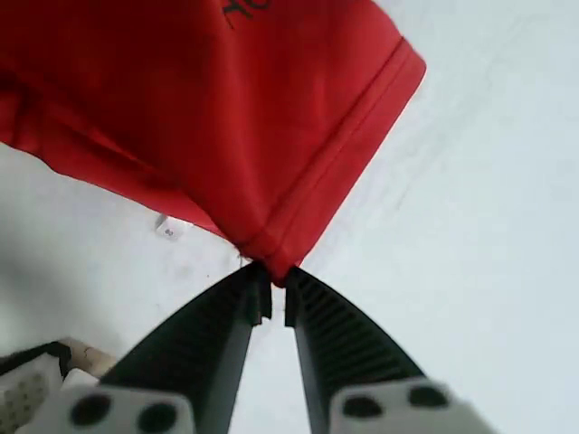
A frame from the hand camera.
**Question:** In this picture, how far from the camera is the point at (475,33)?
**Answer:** roughly 22.4 centimetres

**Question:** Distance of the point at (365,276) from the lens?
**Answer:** roughly 26.4 centimetres

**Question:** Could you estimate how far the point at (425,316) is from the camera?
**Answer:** roughly 27.7 centimetres

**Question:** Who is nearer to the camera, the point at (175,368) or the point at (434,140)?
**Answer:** the point at (175,368)

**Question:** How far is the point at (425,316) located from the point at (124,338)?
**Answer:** roughly 19.8 centimetres

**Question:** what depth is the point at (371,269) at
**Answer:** roughly 26.2 centimetres

